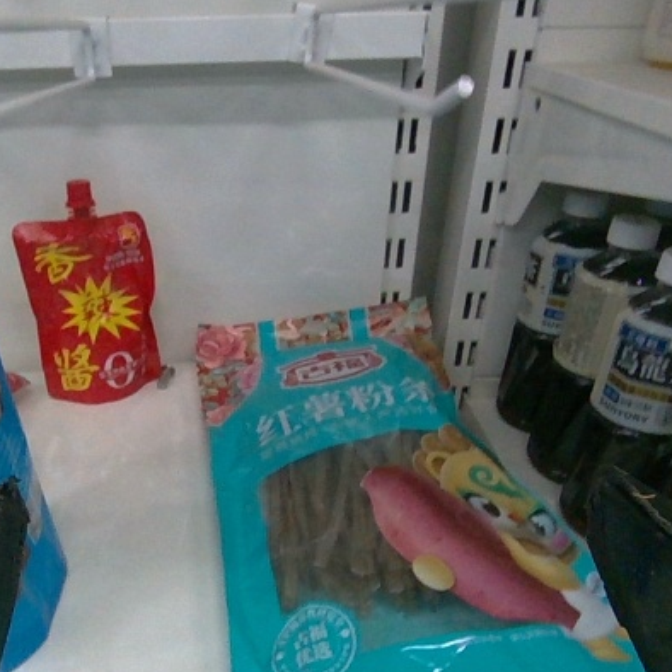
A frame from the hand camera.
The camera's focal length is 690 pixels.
How far forward until the jaws are level with the teal noodle bag seen at 396,546? No need to be exact. Answer: 7 inches.
Please give the horizontal and the vertical move that line up the jaws with the teal noodle bag seen at 396,546. No need to be exact. Answer: 3 inches to the right, 8 inches down.
